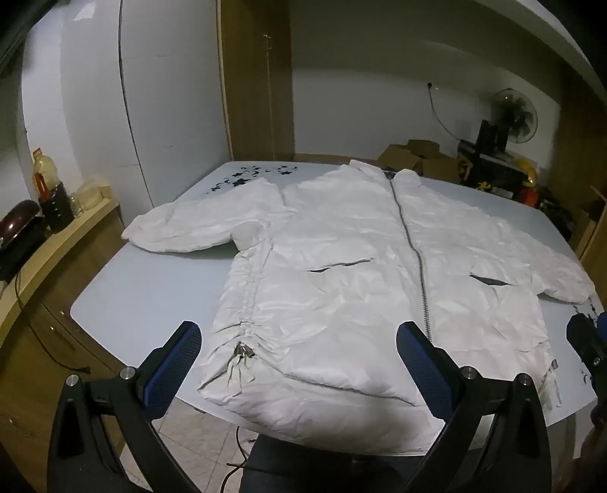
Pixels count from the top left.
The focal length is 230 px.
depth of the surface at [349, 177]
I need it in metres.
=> It's 0.573m away.
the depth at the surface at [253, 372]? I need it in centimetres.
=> It's 22.4cm away.
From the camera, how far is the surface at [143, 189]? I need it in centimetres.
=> The camera is 51.1cm from the surface at [143, 189].
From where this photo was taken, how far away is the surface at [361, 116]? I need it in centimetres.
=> It's about 159.4cm away.
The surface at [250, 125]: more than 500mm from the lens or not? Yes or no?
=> Yes
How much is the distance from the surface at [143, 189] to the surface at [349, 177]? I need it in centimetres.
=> About 55.7cm, straight-line.
